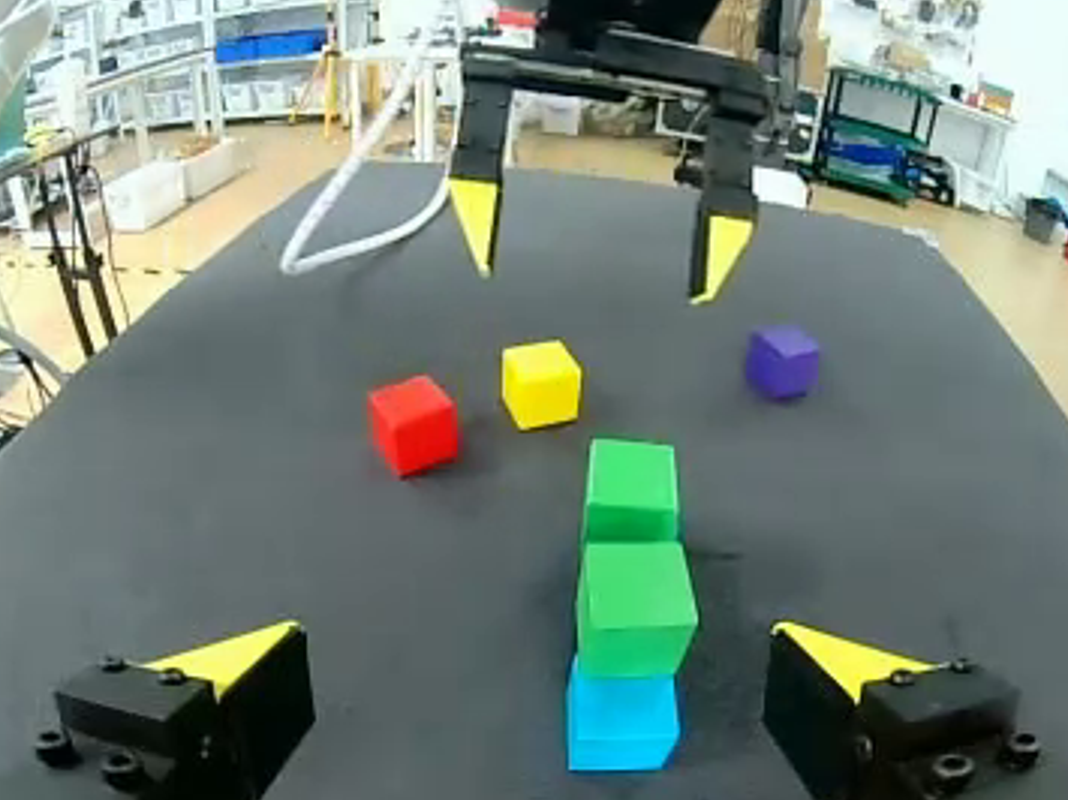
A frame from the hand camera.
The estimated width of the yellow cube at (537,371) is 3.7 centimetres.
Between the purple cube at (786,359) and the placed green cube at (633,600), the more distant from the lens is the purple cube.
